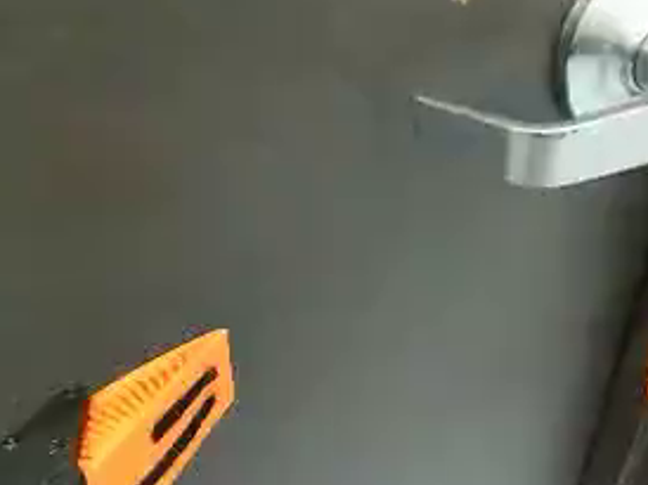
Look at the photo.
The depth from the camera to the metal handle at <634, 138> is 7 in.
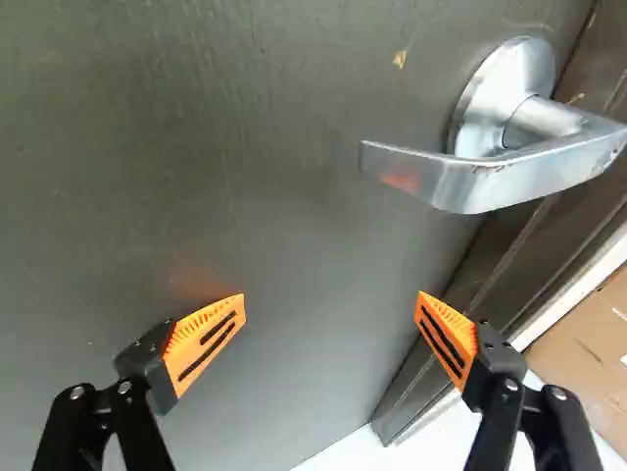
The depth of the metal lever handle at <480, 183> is 3 in.
